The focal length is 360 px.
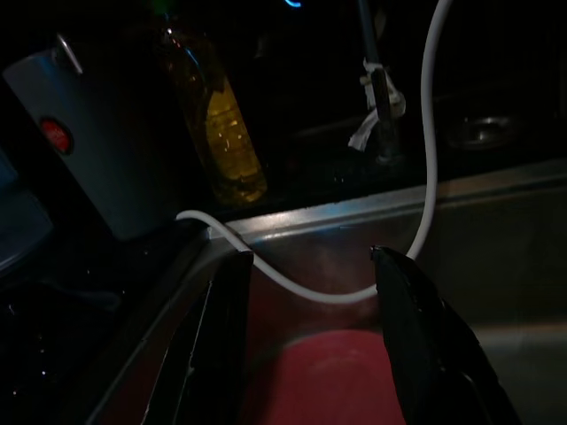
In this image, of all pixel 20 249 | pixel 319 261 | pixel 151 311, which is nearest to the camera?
pixel 151 311

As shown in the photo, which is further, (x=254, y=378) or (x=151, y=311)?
(x=254, y=378)

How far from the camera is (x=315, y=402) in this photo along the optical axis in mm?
397

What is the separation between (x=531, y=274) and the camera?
1.255 feet

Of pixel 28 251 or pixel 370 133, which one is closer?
pixel 370 133

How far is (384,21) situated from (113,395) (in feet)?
1.468

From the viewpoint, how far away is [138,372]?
319 millimetres

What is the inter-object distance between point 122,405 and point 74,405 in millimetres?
38

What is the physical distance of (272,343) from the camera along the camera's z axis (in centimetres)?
47.9

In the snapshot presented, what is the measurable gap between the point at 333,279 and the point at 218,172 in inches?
8.09

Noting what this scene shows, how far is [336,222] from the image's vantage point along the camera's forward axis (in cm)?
41.2

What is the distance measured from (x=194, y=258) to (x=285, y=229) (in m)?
0.119

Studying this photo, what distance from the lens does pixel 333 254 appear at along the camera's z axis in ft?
1.395

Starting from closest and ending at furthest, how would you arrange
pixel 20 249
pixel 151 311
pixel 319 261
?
pixel 151 311, pixel 319 261, pixel 20 249

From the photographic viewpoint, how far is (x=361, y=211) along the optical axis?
0.403 meters

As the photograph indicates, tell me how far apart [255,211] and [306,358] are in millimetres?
201

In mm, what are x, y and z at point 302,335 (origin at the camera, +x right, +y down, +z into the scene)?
(27, 179, 486)

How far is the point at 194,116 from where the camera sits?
44.9cm

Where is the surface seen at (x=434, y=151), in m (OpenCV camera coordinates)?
(0.153, -0.053, 0.360)

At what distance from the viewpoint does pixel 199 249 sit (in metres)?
0.456

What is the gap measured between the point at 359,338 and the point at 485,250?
7.33 inches

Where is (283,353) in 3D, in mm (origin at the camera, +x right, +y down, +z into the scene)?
(1, 199, 475)
